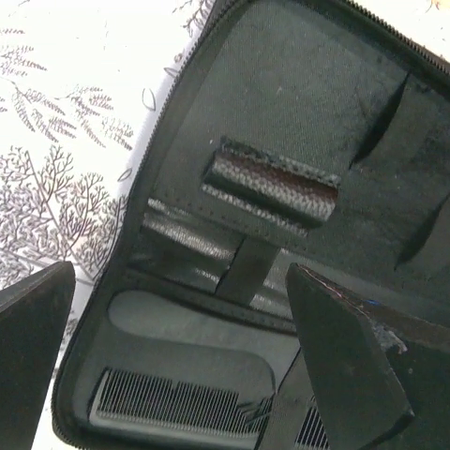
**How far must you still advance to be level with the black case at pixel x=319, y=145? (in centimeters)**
Looks like 4.0cm.

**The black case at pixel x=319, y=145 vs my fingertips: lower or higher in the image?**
The black case at pixel x=319, y=145 is higher in the image.

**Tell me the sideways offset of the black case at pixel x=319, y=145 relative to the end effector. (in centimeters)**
5.6cm right to line up with the black case at pixel x=319, y=145.

